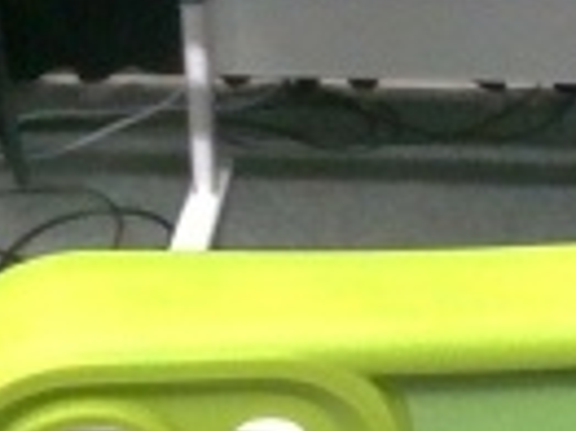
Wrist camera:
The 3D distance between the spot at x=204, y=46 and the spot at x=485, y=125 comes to two feet.
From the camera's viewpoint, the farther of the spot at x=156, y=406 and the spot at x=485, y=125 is the spot at x=485, y=125.
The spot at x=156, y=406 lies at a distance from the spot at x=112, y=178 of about six feet.
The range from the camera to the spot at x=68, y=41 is seven feet.
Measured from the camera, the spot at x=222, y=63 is five feet away.
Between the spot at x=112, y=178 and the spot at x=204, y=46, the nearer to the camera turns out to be the spot at x=204, y=46.
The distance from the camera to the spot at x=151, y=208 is six feet.
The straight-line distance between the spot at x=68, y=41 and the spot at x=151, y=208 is two feet.
